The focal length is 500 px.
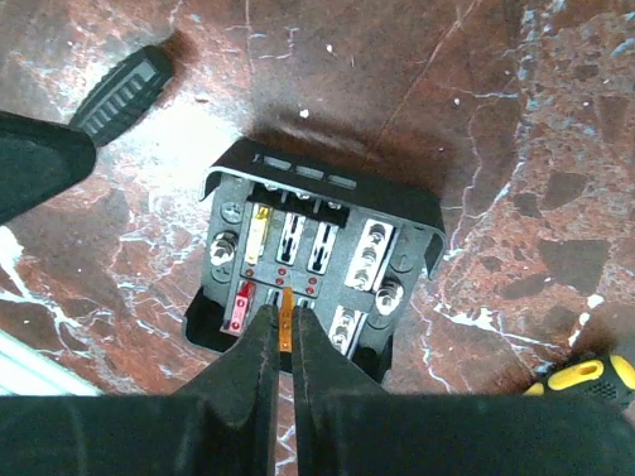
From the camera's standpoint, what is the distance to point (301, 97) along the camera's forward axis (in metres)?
0.185

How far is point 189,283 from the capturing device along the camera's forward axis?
0.765ft

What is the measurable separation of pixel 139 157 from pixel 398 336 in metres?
0.139

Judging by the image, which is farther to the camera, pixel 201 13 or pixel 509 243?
pixel 509 243

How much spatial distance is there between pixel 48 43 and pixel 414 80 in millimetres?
141

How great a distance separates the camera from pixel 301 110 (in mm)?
187

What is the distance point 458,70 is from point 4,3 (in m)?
0.171

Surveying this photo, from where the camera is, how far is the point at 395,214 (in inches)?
6.59

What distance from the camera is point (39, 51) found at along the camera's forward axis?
0.191m

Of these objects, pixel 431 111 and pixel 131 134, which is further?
pixel 131 134

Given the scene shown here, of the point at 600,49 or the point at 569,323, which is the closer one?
the point at 600,49

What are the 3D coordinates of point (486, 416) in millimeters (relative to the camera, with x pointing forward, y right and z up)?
(37, 13, -13)

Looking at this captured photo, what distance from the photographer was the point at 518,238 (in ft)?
0.651

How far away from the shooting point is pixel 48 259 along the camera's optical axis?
9.46 inches

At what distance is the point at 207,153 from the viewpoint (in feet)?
0.659

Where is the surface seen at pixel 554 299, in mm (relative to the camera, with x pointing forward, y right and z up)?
(209, 98, -26)

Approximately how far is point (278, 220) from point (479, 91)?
0.273ft

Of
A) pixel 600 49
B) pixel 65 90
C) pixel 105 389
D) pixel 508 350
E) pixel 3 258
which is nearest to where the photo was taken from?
pixel 600 49

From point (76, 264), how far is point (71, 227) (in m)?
0.021

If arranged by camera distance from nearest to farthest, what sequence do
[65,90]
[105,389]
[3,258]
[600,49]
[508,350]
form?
[600,49] < [65,90] < [508,350] < [3,258] < [105,389]

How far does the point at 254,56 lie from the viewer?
18.0 centimetres

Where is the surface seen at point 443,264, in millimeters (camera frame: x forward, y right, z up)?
(209, 52, -11)
